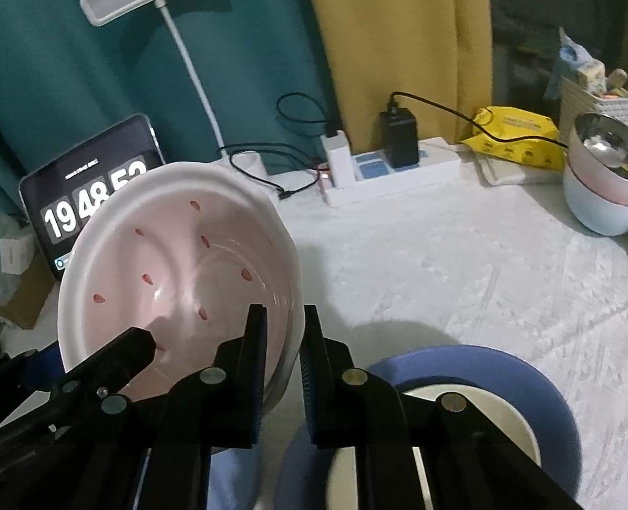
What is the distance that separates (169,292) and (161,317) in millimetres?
15

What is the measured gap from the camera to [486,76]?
34.2 centimetres

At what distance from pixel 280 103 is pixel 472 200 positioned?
0.912 ft

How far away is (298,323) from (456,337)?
0.210m

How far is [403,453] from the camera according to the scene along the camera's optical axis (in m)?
0.056

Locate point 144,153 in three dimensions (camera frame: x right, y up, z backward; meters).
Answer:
(-0.232, 0.138, -0.387)

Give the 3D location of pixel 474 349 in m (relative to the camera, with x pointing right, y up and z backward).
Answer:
(0.094, -0.056, -0.168)

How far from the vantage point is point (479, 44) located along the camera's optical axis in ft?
1.000

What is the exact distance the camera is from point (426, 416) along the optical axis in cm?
7.3

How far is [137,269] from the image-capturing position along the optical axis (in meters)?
0.153

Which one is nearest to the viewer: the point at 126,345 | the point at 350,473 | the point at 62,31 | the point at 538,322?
the point at 126,345

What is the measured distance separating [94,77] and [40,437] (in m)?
0.483

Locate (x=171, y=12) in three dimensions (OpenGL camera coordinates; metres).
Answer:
(-0.156, 0.273, -0.262)

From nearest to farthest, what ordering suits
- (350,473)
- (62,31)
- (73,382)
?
(73,382) < (350,473) < (62,31)

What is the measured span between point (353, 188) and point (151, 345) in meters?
0.317

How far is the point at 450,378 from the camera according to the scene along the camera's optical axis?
170 millimetres

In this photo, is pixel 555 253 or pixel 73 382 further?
pixel 555 253

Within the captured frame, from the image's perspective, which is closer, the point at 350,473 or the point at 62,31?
the point at 350,473

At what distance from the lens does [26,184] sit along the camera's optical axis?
34.0cm

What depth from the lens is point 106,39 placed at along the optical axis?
0.969ft

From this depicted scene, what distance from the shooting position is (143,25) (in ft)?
0.904

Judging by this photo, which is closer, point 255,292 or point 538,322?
point 255,292

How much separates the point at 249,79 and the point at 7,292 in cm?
46.7
